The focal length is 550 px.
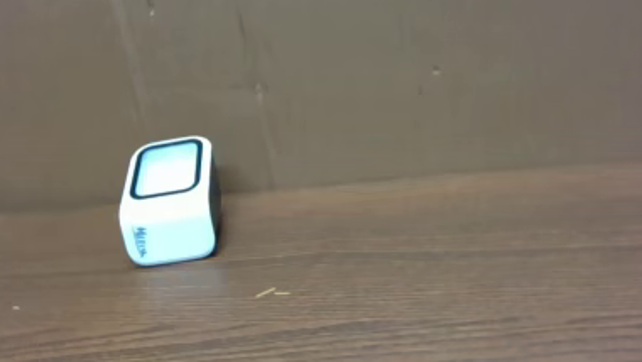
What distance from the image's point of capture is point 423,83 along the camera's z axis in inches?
23.21

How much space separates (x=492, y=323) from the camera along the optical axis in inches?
15.07

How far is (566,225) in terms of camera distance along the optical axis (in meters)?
0.486

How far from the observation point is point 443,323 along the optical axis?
15.35 inches

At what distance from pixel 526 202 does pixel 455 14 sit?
0.195 m

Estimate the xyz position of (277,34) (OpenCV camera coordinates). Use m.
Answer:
(-0.047, -0.155, 0.591)

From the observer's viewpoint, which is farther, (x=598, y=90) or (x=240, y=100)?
(x=240, y=100)

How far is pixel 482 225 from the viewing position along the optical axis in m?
0.507

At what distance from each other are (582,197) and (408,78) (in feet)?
0.671

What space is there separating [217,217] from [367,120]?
19.7 cm

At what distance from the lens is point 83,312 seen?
468 mm

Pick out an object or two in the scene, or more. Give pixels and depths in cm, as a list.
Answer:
- scanner (169, 202): 51.2 cm

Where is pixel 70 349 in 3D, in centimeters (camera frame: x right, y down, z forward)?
(-20.3, 13.6, 42.0)

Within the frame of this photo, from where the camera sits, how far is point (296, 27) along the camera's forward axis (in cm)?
58.5

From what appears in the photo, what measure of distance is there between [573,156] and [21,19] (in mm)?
639

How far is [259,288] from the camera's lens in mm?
464

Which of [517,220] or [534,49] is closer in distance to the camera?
[517,220]

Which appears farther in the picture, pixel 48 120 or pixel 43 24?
pixel 48 120
